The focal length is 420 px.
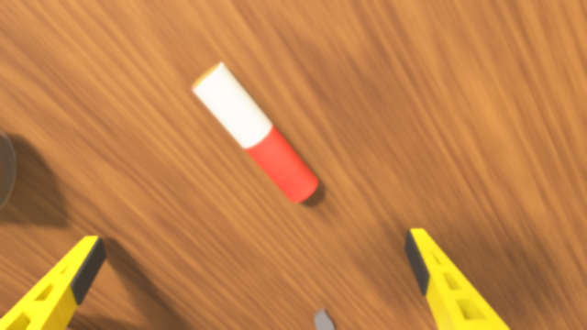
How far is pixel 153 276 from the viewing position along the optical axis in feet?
0.495

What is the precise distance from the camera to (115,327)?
16.4 cm

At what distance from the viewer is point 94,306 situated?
0.158 m

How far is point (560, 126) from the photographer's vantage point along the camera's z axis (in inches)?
4.82

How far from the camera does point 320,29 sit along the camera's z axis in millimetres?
109

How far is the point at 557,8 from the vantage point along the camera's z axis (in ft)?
0.349

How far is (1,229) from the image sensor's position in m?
0.140

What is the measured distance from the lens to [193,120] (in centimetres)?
12.1

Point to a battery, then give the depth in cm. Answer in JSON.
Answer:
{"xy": [255, 132], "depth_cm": 11.2}

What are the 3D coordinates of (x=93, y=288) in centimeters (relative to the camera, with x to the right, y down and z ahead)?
(-7.3, 4.5, 15.4)

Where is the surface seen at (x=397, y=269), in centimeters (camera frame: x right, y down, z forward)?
(3.7, 3.7, 15.0)

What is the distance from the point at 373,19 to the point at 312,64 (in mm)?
19
